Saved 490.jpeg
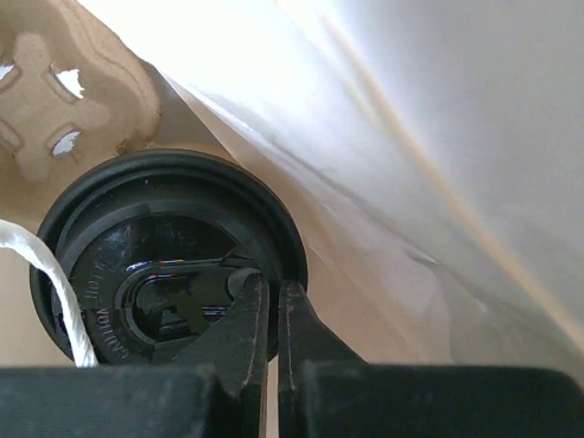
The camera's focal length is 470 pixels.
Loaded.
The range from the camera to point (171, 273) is 136 millimeters.
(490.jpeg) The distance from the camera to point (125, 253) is 132 millimeters.
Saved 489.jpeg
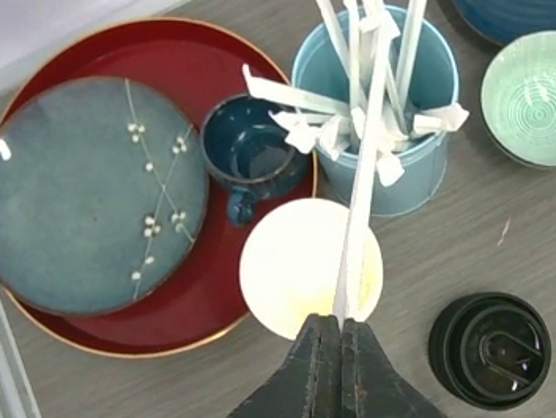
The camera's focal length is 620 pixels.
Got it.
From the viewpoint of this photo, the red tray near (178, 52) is 597 millimeters away.
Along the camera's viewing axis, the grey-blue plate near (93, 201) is 567 millimeters out.
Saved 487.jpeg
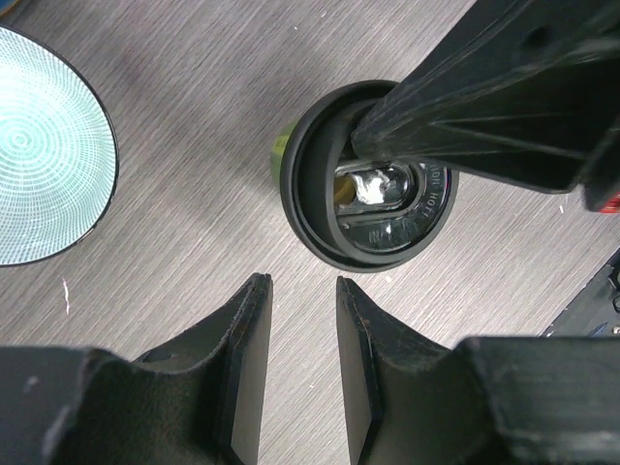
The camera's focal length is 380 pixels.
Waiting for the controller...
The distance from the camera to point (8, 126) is 209 millimeters.
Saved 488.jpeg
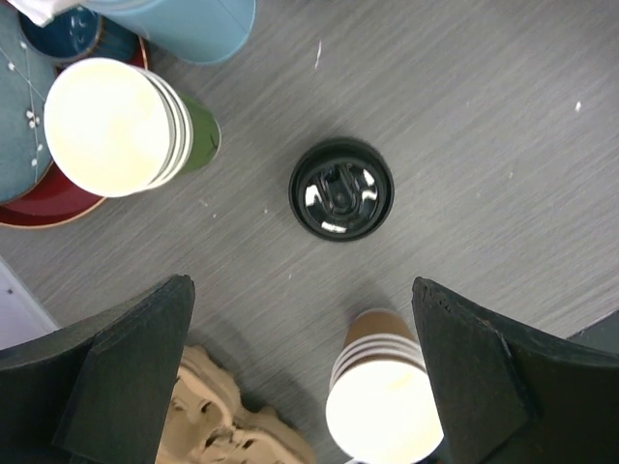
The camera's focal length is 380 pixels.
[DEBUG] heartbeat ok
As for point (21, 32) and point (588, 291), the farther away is point (588, 291).
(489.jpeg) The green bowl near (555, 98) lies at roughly 490 millimeters from the camera.
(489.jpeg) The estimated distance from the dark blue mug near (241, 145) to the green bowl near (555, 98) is 267 millimeters.
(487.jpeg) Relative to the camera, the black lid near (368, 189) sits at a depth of 166 millimeters.
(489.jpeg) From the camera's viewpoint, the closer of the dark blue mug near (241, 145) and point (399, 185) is point (399, 185).
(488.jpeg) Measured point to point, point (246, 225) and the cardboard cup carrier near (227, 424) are 197 millimeters apart.
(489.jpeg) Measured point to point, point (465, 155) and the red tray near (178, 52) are 279 millimeters apart.
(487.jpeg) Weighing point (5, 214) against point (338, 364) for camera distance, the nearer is point (5, 214).
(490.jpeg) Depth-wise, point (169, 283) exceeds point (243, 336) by 46 millimeters.
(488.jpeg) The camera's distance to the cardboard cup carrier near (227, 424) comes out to 364 millimeters.
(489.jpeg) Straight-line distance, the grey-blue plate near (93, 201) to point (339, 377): 498 millimeters.
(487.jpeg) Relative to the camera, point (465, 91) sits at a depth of 105 millimeters.
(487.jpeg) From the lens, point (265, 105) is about 259 millimeters away.
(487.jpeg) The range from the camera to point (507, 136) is 121 millimeters.
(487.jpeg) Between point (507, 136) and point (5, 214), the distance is 249 millimeters.
